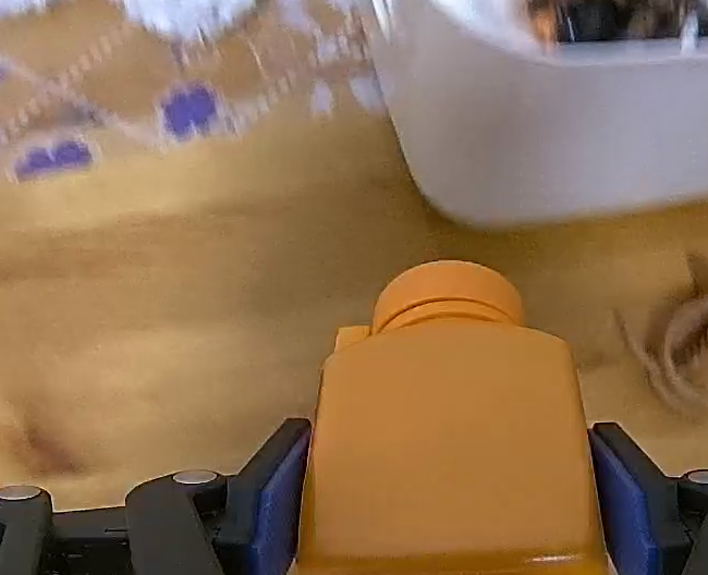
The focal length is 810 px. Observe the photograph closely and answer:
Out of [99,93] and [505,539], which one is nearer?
[505,539]

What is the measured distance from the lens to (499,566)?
0.356ft

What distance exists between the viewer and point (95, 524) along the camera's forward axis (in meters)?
0.095

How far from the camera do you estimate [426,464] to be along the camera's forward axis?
0.394ft

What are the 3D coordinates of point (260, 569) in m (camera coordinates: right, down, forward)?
(-0.013, 0.036, 0.100)

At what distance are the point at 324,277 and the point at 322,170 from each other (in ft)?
0.156

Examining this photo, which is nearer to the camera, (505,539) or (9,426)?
(505,539)

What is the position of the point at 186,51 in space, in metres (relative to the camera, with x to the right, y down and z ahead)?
(-0.075, -0.101, 0.339)

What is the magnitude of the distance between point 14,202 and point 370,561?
0.769 feet

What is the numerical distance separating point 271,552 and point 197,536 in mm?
18

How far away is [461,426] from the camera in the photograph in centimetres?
12.4

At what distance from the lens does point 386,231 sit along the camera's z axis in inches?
12.73

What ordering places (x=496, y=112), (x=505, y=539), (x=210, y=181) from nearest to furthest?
(x=505, y=539)
(x=496, y=112)
(x=210, y=181)

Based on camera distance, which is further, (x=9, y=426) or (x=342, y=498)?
(x=9, y=426)

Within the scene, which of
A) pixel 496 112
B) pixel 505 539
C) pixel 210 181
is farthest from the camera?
pixel 210 181

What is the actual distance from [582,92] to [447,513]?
0.149 meters

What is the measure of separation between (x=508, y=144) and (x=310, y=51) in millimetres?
132

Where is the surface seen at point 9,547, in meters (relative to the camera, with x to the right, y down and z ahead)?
(-0.040, 0.029, 0.083)

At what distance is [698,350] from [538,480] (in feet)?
0.720

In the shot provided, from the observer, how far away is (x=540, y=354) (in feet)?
0.425

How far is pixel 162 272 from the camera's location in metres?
0.293

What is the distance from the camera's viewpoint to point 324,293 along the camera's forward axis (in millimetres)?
307

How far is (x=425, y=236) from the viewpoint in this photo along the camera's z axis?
32.4 cm
